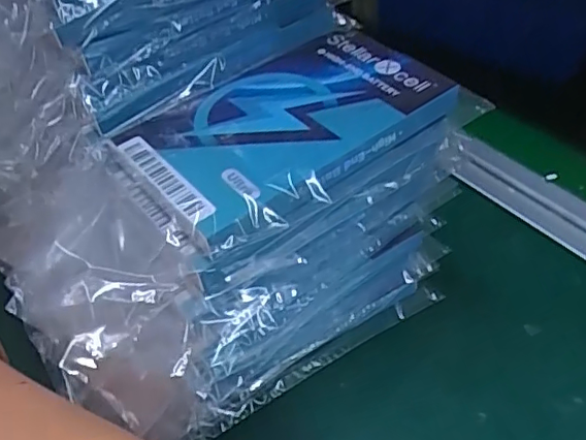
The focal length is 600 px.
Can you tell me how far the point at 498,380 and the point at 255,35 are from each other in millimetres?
205

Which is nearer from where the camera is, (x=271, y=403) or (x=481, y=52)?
(x=271, y=403)

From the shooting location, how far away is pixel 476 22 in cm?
52.1

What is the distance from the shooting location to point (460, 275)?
340 millimetres

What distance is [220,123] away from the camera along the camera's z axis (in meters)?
0.251

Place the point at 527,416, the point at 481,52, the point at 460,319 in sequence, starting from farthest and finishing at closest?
the point at 481,52 > the point at 460,319 > the point at 527,416

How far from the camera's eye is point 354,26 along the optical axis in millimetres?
295

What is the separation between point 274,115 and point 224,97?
2.7 centimetres

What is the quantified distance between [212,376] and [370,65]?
0.153 meters

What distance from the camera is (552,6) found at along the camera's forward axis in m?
0.505

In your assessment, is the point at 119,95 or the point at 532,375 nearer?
the point at 119,95

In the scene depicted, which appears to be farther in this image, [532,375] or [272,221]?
[532,375]

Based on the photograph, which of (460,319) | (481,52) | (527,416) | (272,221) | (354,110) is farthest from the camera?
(481,52)

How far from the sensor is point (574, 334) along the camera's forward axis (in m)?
0.316

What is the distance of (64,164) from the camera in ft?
0.827

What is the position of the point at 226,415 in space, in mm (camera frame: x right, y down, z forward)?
(-32, 94, 289)

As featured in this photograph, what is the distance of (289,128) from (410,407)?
0.147 meters

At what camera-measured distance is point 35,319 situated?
26.8 cm

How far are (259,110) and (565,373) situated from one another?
0.201m

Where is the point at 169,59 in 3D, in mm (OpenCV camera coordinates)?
(-54, -70, 261)

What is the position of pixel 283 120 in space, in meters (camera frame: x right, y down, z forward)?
(-0.004, -0.041, 0.249)

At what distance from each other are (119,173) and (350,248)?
10.5 centimetres

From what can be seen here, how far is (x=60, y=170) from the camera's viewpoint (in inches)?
9.96
